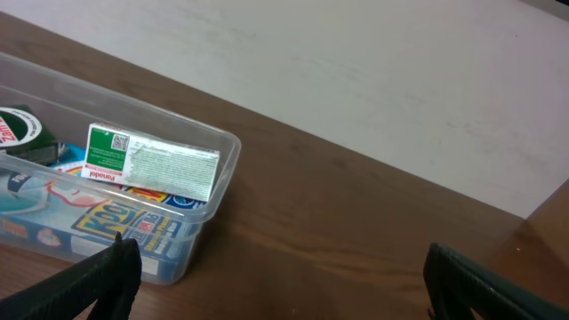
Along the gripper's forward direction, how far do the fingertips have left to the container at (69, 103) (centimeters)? 20.8
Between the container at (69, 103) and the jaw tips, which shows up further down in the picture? the jaw tips
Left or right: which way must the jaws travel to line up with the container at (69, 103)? left
